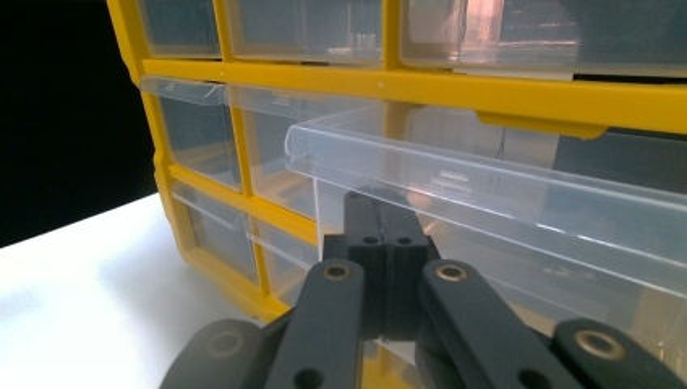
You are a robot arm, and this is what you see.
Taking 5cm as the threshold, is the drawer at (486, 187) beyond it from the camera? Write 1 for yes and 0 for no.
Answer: 1
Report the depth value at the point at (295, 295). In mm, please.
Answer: around 279mm
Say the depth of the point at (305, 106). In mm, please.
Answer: around 181mm
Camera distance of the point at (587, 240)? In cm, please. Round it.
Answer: around 8cm
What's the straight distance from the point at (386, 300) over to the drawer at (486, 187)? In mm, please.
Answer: around 37mm
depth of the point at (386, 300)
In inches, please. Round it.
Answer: around 3in
